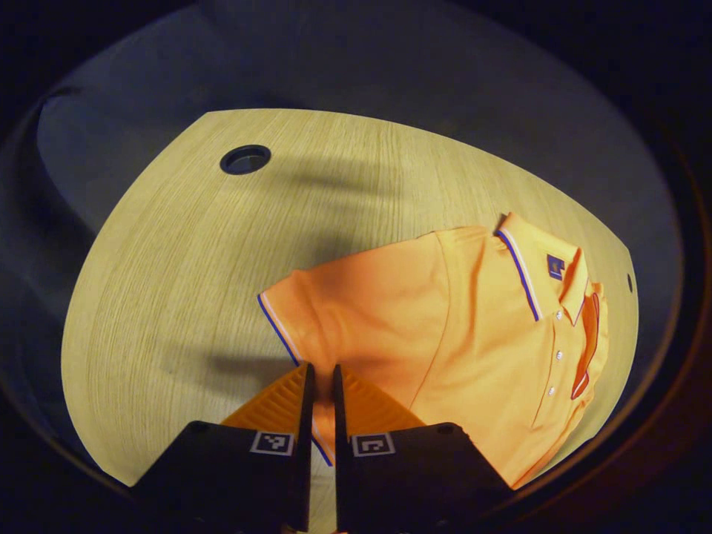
- Identify the one closer to the camera: point 151,156 or point 469,379.
- Point 469,379.
- Can you tell if point 225,176 is more than 9.6cm away from the camera? Answer yes or no.
- Yes.
- What's the distance to point 208,175 from the camera position, in centimetres?
- 19.4cm.
- Length of the straight line joining point 162,133 and point 151,156, in centimetres?
- 5.2cm.
